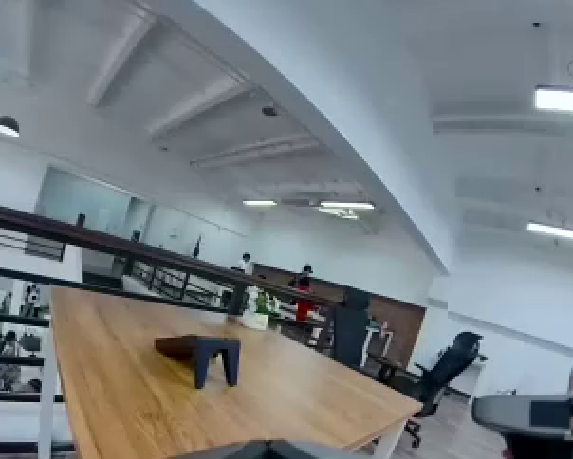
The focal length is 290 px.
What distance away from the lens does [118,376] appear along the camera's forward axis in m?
0.416

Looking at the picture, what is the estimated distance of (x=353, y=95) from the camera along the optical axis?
2.175 meters

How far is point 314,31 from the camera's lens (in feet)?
5.924

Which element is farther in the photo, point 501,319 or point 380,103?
point 501,319

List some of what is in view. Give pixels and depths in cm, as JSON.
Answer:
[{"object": "telephone", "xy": [198, 357], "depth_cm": 48.9}]

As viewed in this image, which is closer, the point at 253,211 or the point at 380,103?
the point at 380,103

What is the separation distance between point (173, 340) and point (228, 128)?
4.964 metres

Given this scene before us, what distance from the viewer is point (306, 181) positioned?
590.5 centimetres

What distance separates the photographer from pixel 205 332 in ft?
2.996

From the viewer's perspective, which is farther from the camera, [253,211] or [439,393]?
[253,211]

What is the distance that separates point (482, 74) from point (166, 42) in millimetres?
3573

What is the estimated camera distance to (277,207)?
672.8 cm

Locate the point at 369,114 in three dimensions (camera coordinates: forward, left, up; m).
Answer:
(2.342, -0.672, 0.948)

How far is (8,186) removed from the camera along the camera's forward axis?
411.9 cm

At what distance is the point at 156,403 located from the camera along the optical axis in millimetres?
377

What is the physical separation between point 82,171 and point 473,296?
761.8 centimetres

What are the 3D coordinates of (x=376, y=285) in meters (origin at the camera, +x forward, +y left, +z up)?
(5.317, -1.728, -1.023)

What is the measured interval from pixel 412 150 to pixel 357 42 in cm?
130.3
